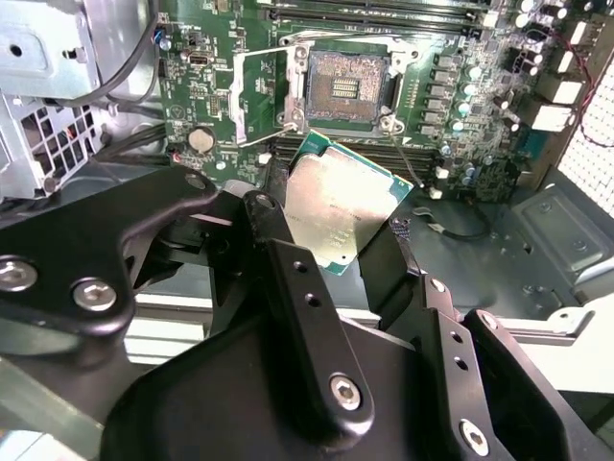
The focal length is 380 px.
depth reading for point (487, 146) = 314 mm
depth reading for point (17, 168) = 248 mm
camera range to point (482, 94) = 290 mm
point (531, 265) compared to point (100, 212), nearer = point (100, 212)
